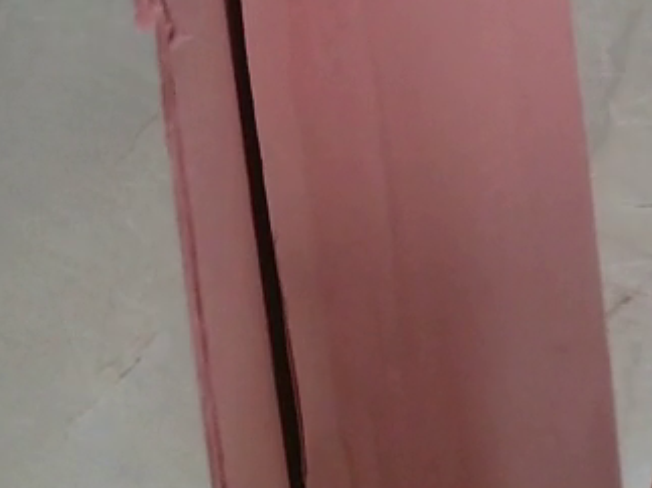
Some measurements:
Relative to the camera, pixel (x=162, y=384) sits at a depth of 21 centimeters.
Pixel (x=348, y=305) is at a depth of 9 centimeters.
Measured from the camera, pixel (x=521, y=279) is 9 centimeters away.
